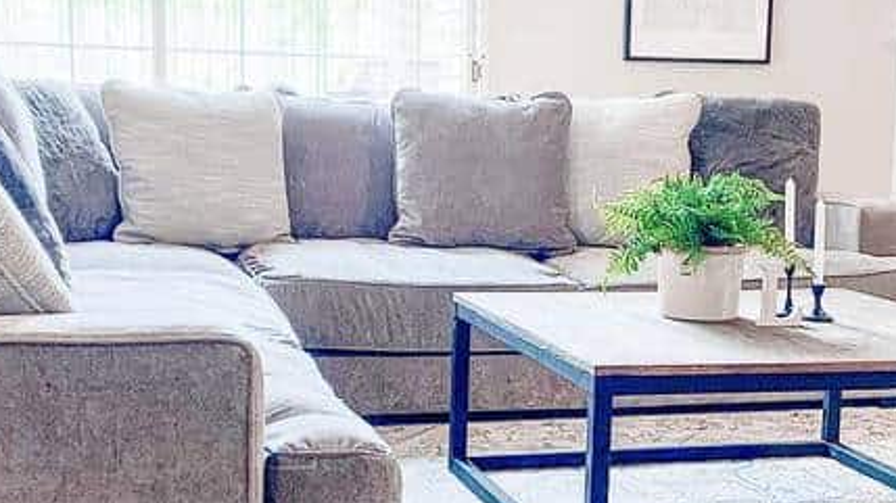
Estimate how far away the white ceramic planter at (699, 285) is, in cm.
322.5
